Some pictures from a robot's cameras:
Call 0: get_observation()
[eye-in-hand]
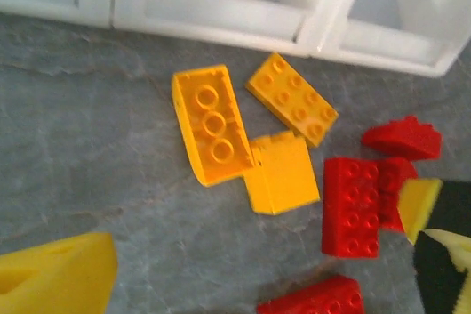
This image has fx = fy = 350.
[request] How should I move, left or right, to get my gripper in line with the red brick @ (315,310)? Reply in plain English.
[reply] Right!
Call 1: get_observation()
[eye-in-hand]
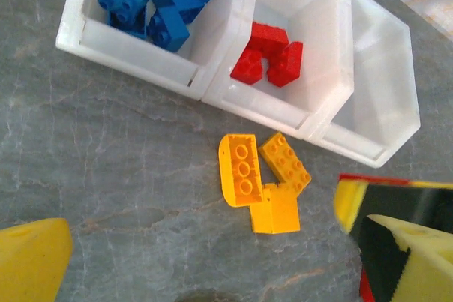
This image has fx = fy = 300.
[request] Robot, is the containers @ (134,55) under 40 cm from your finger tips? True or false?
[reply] true
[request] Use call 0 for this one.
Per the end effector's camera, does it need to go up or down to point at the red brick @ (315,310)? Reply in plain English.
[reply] Move the hand down.
